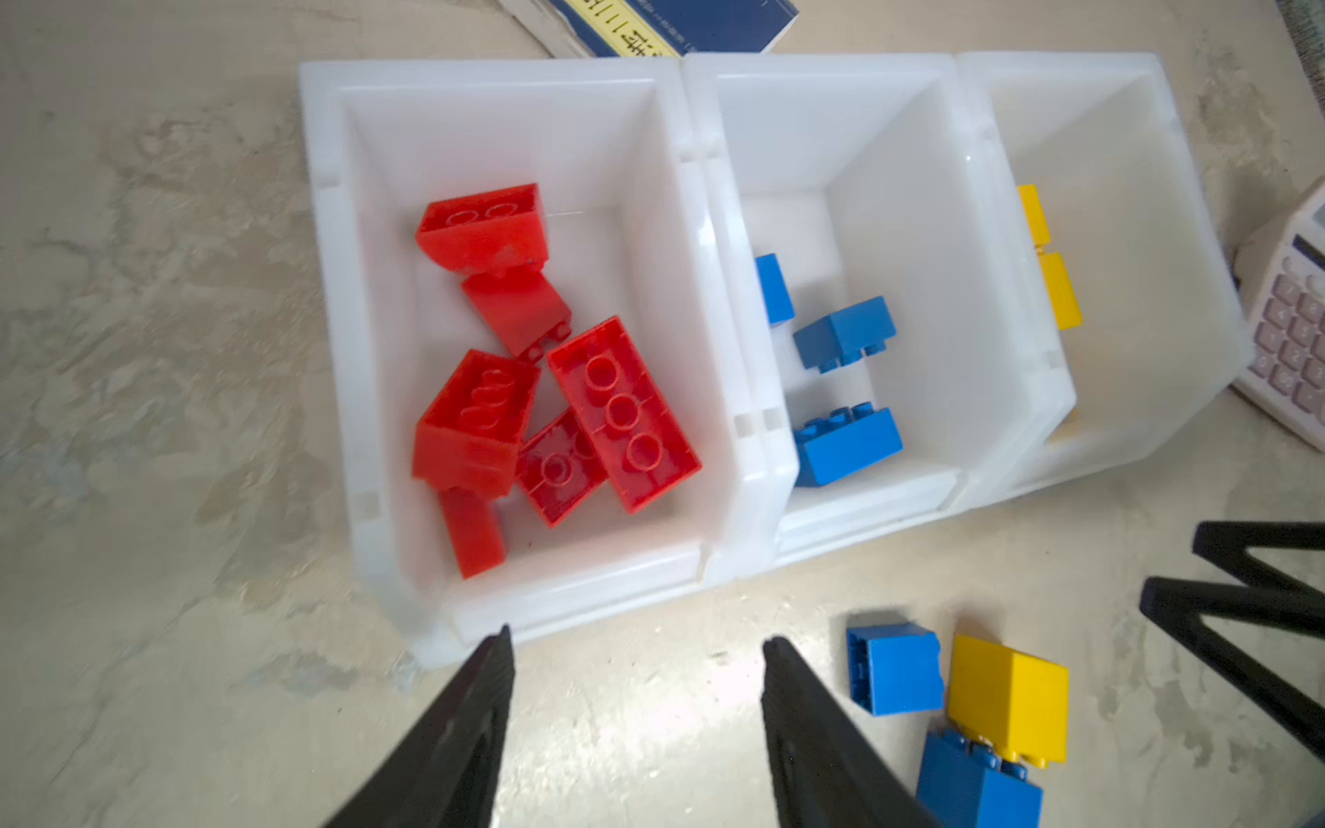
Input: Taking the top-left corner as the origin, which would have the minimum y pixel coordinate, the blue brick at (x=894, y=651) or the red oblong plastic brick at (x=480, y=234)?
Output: The red oblong plastic brick.
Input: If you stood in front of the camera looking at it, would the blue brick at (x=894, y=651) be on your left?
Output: Yes.
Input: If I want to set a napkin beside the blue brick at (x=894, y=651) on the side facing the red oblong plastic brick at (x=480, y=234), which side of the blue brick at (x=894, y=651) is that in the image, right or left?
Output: Left.
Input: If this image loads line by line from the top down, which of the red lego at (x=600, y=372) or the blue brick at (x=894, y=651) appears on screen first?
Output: The red lego.
